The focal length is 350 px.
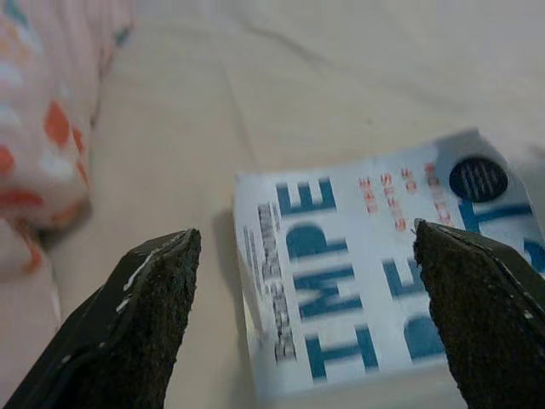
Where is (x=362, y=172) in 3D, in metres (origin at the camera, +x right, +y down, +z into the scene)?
(0.061, -0.022, 0.241)

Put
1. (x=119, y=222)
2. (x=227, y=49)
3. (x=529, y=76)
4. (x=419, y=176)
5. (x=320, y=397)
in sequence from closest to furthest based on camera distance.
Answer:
(x=320, y=397) < (x=419, y=176) < (x=119, y=222) < (x=529, y=76) < (x=227, y=49)

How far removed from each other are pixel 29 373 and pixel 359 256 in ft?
0.610

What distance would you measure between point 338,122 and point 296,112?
4.2 cm

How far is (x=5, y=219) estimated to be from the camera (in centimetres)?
20.1

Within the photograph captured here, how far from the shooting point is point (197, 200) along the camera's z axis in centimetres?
28.3

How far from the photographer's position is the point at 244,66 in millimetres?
389

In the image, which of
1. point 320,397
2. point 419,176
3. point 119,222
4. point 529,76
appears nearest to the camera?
point 320,397

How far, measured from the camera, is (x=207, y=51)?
1.359 feet

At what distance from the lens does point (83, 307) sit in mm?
66

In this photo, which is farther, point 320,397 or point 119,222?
point 119,222

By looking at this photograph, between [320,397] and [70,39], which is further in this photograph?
[70,39]

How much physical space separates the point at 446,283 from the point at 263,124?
0.264 meters

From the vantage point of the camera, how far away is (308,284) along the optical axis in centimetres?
21.1

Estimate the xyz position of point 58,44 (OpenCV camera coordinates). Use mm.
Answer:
(-183, -135, 292)

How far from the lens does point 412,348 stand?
0.192 metres

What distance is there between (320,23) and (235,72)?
136 millimetres

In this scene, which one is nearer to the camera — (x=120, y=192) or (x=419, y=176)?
(x=419, y=176)

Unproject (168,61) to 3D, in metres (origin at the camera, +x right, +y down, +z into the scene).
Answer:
(-0.127, -0.170, 0.411)

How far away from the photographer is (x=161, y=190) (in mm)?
295

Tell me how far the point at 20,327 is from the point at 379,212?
0.231 m

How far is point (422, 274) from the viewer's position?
10.3 centimetres
